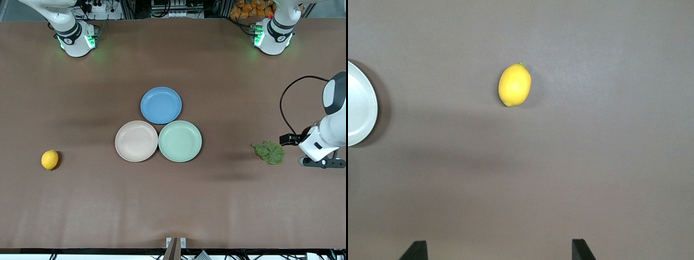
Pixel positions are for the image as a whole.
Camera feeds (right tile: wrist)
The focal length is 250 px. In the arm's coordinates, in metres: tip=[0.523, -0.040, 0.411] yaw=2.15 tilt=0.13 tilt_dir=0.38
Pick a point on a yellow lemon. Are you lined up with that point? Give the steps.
Yellow lemon: at (515, 84)
Going straight down, the gripper lands at: (514, 135)
Offset right in the image ≈ 0.005 m
Offset up in the image ≈ 0.113 m
Image right, in the arm's axes = (cos(yaw), sin(yaw)) = (cos(2.15), sin(2.15)) = (-0.547, 0.837)
Image up, in the arm's axes = (-sin(yaw), cos(yaw)) = (-0.837, -0.547)
Move = offset right × image right + offset up × image up = 0.005 × (-0.547, 0.837) + 0.113 × (-0.837, -0.547) = (-0.097, -0.058) m
Target = tip + move = (0.523, -0.040) + (-0.097, -0.058) = (0.426, -0.098) m
Distance to move = √((-0.097)² + (-0.058)²) = 0.113 m
Lined up (within 0.02 m)? 0.113 ≥ 0.02, so no
